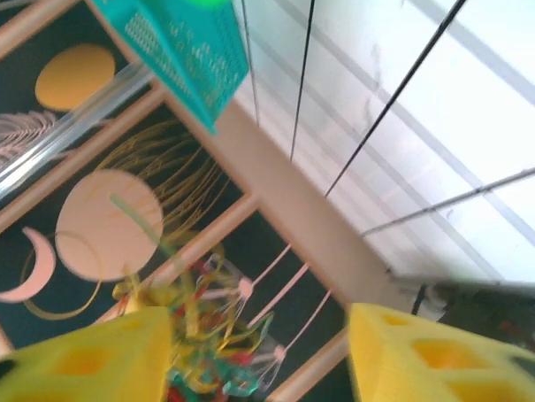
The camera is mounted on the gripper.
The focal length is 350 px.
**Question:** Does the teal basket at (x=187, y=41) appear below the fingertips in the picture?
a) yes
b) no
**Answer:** b

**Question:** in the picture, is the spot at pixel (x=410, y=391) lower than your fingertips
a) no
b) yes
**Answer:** b

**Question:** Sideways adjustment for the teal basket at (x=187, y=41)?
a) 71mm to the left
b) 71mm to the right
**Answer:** a

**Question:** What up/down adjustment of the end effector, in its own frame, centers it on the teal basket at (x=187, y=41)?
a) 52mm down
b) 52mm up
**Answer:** b

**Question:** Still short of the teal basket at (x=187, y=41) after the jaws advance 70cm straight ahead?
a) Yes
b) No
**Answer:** b

